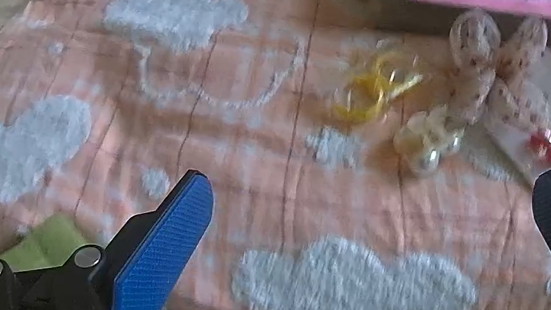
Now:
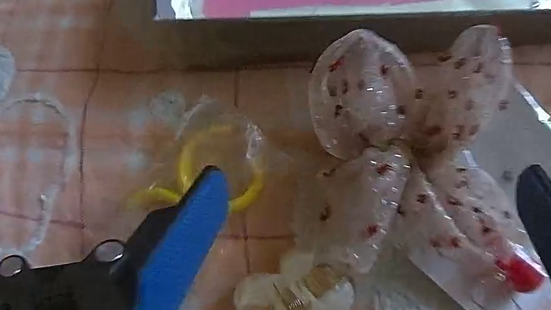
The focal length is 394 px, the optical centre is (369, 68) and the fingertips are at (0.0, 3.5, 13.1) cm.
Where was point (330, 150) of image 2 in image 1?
[457, 64]
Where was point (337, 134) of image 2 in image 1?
[461, 58]
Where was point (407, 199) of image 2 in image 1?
[493, 93]
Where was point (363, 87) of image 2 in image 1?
[474, 37]
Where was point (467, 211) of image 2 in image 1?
[522, 105]
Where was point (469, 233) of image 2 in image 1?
[523, 117]
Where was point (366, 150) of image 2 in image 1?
[475, 67]
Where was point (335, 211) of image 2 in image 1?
[458, 92]
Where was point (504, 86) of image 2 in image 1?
[543, 45]
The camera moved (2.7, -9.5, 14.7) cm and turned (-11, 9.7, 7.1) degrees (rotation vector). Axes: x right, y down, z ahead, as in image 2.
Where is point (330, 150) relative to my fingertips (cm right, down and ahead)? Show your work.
Match in image 1: (457, 64)
Lens distortion: small
Without the rotation = (457, 64) rotated by (11, -9.7, -7.1) degrees = (384, -19)
Disparity in y = -19 - 150 = -169 px
Pixels from centre = -19 - 68 = -87 px
Depth = (focal length · move down - pixels from centre · move ahead) / disparity = (394 · (-9.5) - (-87) · 14.7) / (-169) = (-3743 - (-1278.9)) / (-169) = -2464.1 / (-169) = 14.6 cm
Right of the camera = (x - centre x) · depth / focal length = (330 - 369) · 14.6 / 394 = -1.4 cm
Down from the camera = (y - centre y) · depth / focal length = (150 - 68) · 14.6 / 394 = 3.0 cm
Offset = (right, down, depth) - fingertips = (-1.4, 3.0, 14.6) - (0.0, 3.5, 13.1) = (-1.4, -0.5, 1.5) cm
Between the fingers? no
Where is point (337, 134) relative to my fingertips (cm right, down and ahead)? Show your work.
Match in image 1: (461, 58)
Lens distortion: small
Without the rotation = (461, 58) rotated by (11, -9.7, -7.1) degrees = (387, -25)
Disparity in y = -25 - 134 = -159 px
Pixels from centre = -25 - 68 = -93 px
Depth = (focal length · move down - pixels from centre · move ahead) / disparity = (394 · (-9.5) - (-93) · 14.7) / (-159) = (-3743 - (-1367.1)) / (-159) = -2375.9 / (-159) = 14.9 cm
Right of the camera = (x - centre x) · depth / focal length = (337 - 369) · 14.9 / 394 = -1.2 cm
Down from the camera = (y - centre y) · depth / focal length = (134 - 68) · 14.9 / 394 = 2.5 cm
Offset = (right, down, depth) - fingertips = (-1.2, 2.5, 14.9) - (0.0, 3.5, 13.1) = (-1.2, -1.0, 1.8) cm
Between the fingers? no
